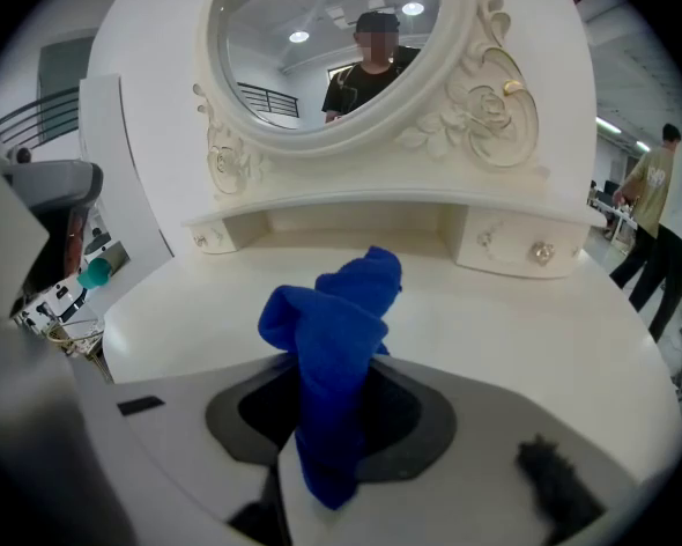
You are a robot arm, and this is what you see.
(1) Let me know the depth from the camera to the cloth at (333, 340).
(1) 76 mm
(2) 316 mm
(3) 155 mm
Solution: (1)
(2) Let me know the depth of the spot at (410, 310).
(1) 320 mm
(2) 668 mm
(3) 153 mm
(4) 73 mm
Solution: (3)
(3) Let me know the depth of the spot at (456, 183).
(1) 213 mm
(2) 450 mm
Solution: (1)
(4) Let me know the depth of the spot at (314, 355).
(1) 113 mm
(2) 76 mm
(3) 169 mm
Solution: (2)
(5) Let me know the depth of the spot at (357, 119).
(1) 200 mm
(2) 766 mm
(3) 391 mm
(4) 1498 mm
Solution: (1)
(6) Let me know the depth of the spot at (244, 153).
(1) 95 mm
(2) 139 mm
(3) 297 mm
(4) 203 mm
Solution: (3)
